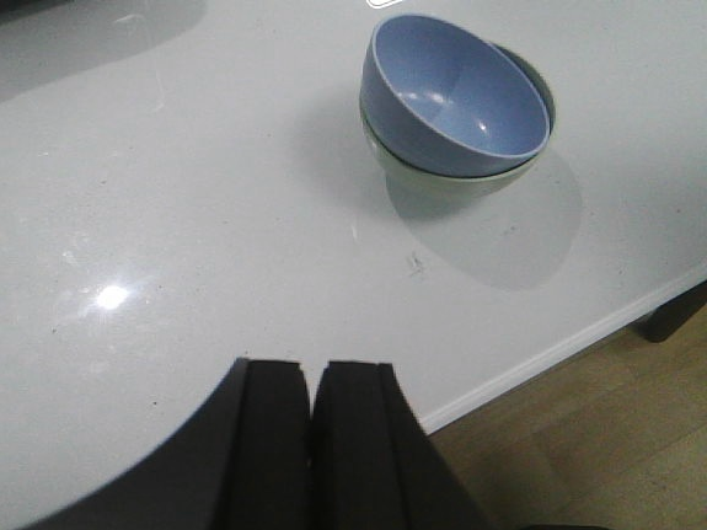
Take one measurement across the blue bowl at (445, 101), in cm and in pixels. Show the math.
Physical span ≈ 12.8 cm
Edge pixels: (364, 67), (546, 140)
Span in the image = √((546 - 364)² + (140 - 67)²) = 196 px
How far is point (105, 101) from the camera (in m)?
0.490
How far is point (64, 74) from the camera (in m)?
0.505
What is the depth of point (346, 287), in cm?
40.7
